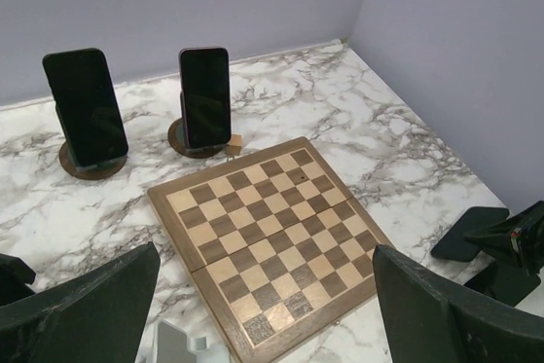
If a list named the black phone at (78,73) as the bulky one and the chessboard at (274,240) as the compact one, would the list contain an error?
1: no 2: yes
2
Which one could be packed into the other's tight-fitting case, the chessboard at (274,240) or the black phone?
1: the black phone 2: the chessboard
1
If the photo were mistakenly rotated 180 degrees and then flipped top-to-bottom, which side of centre would the black phone be on, left or right?
1: right 2: left
1
